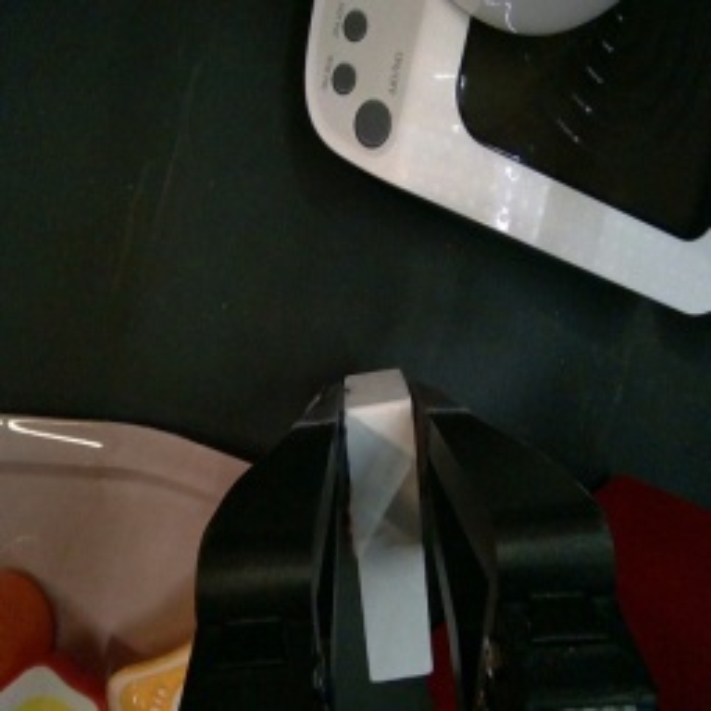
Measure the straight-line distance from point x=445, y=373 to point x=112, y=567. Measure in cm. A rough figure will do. Straight line: 14 cm.
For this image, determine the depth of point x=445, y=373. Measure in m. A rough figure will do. Looks like 0.17 m.
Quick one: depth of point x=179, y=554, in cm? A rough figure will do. The camera is 17 cm from point x=179, y=554.
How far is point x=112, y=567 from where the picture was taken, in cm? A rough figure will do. That's 17 cm.
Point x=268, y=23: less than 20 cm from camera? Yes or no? yes
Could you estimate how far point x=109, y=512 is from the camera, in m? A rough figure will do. Point x=109, y=512 sits about 0.17 m away.
